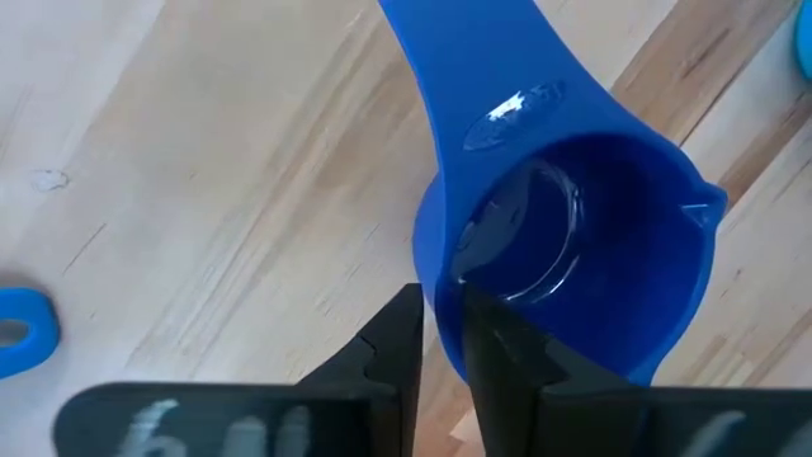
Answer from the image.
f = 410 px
(1) The blue cup at (x=571, y=213), the handle at (x=27, y=306): which is nearer to the fingertips?
Solution: blue cup
